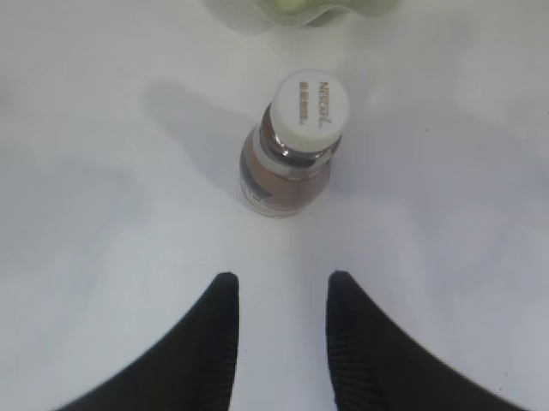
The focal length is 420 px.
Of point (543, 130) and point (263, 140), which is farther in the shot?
point (543, 130)

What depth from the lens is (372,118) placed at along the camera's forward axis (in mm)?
348

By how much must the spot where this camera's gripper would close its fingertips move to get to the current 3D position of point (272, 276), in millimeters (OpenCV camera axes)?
(-4, 33, 198)

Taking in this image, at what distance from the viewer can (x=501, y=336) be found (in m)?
0.323

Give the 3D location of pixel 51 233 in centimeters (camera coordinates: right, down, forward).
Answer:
(-16.4, 3.1, 31.2)

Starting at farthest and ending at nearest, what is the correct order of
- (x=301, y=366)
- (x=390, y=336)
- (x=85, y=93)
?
(x=85, y=93) → (x=301, y=366) → (x=390, y=336)

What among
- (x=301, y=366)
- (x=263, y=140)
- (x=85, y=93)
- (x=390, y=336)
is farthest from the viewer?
(x=85, y=93)

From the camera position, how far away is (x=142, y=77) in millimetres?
339

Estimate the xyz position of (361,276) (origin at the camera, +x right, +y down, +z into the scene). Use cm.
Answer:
(6.6, 6.5, 32.3)

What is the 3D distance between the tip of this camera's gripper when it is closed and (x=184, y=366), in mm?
51

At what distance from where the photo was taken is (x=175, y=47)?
1.136ft

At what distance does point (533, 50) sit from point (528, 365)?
0.859 feet

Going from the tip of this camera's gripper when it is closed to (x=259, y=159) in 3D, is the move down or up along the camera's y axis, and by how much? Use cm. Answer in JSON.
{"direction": "up", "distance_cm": 4.9}

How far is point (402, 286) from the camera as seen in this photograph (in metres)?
0.324

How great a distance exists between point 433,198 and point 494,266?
2.75 inches

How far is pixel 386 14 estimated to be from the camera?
14.48 inches

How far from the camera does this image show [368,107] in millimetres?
350

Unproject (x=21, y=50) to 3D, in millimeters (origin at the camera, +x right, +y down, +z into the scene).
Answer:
(-199, -112, 335)

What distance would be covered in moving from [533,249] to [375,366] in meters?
0.323

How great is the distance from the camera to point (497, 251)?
1.099 feet

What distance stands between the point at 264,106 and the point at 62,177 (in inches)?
6.46

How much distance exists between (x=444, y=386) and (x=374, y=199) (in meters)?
0.274

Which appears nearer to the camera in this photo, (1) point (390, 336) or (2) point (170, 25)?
(1) point (390, 336)

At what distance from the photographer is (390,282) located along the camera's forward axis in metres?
0.324

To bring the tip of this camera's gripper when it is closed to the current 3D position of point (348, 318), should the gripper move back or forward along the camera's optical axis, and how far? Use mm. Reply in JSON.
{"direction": "back", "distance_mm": 29}

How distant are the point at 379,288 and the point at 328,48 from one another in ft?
0.659
